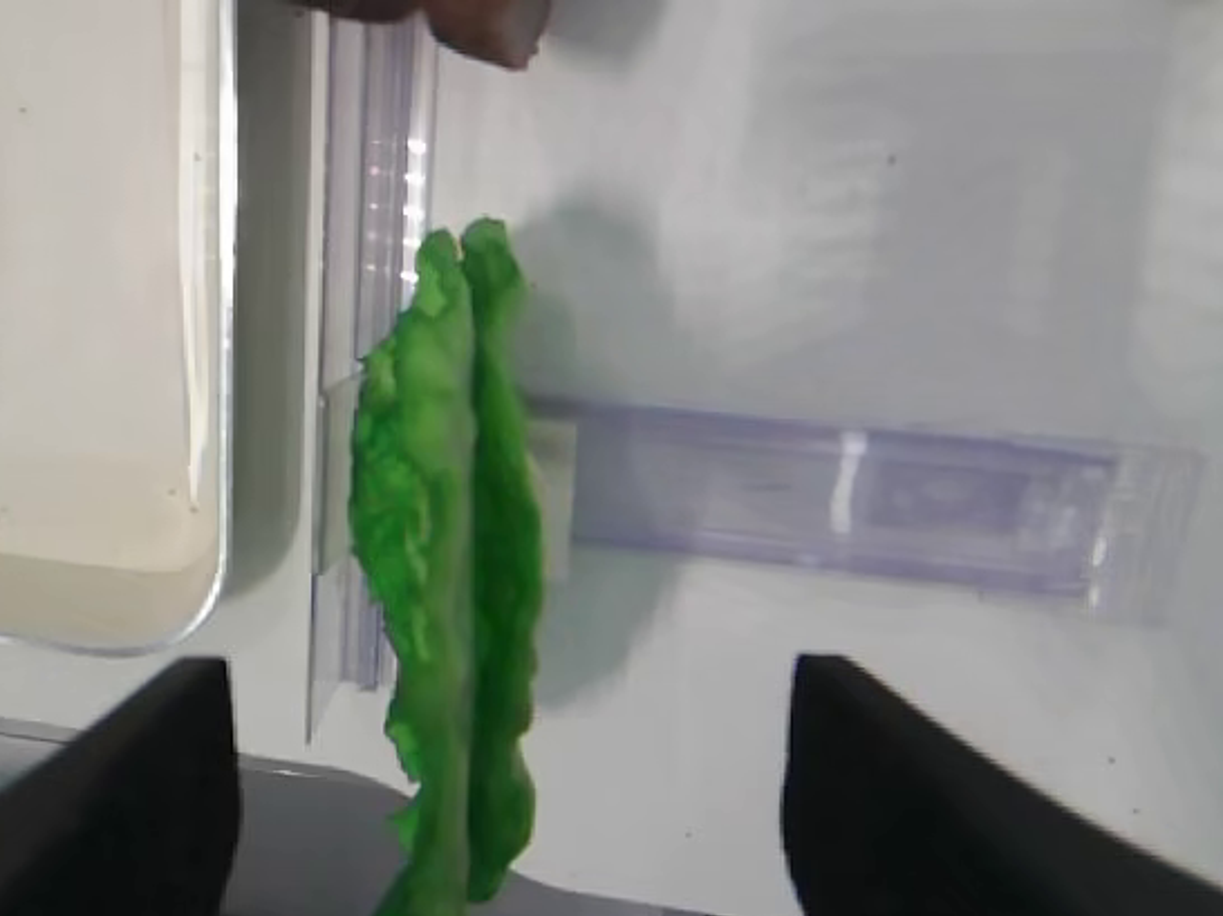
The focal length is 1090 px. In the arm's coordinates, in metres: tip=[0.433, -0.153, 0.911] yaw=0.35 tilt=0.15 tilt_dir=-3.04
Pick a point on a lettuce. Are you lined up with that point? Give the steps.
Lettuce: pixel (444, 608)
Going straight down, the gripper lands at: (546, 591)
Offset right in the image ≈ -0.010 m
Offset up in the image ≈ 0.007 m
Image right, in the arm's axes = (cos(yaw), sin(yaw)) = (cos(0.35), sin(0.35)) = (0.939, 0.343)
Image up, in the arm's axes = (-sin(yaw), cos(yaw)) = (-0.343, 0.939)
Move = offset right * image right + offset up * image up = -0.010 * (0.939, 0.343) + 0.007 * (-0.343, 0.939) = (-0.012, 0.003) m
Goal = tip + move = (0.433, -0.153) + (-0.012, 0.003) = (0.421, -0.150) m
Length of the move = sqrt((-0.012)^2 + 0.003^2) = 0.012 m
Lined up (within 0.02 m)? 0.012 < 0.02, so yes
